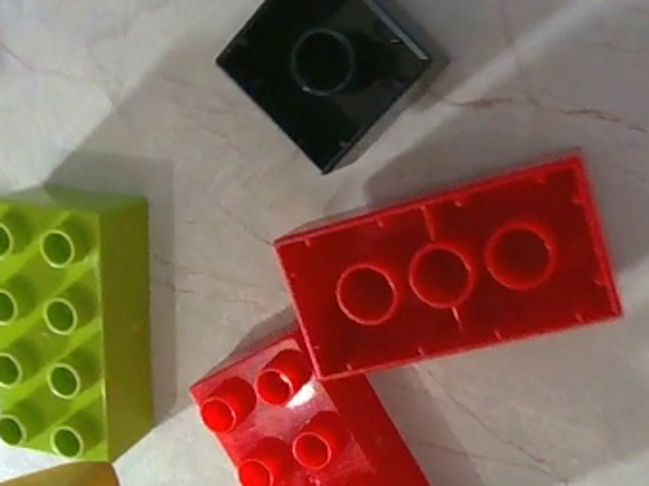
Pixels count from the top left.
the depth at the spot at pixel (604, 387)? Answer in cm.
approximately 16.3 cm
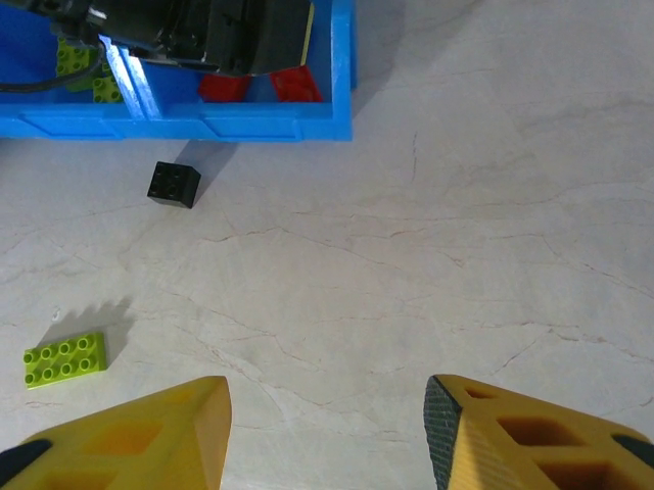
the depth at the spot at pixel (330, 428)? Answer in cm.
approximately 29.2 cm
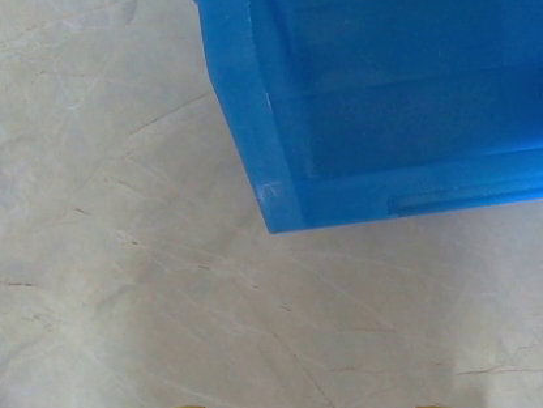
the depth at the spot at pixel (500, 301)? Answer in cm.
approximately 20.5 cm
